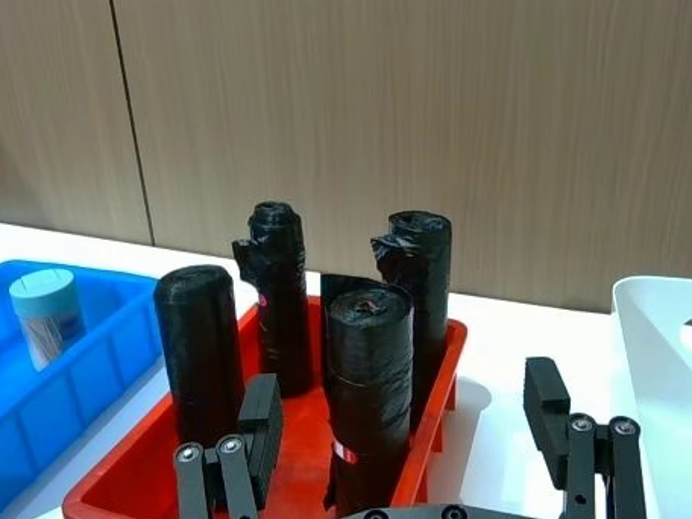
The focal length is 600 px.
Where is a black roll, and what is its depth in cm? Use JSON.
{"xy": [272, 257], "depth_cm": 44.6}
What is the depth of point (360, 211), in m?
0.662
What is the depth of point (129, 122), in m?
0.715
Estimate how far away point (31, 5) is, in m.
0.698
